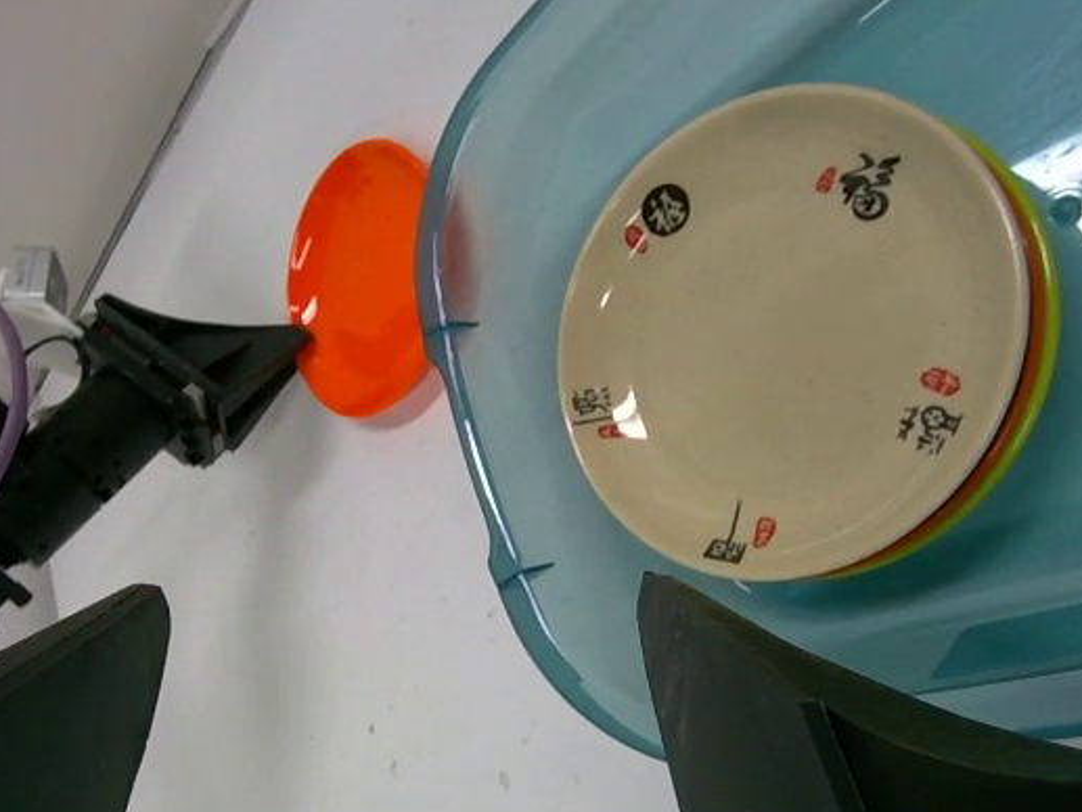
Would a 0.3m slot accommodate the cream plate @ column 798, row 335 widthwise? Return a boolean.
true
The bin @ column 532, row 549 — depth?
0.290m
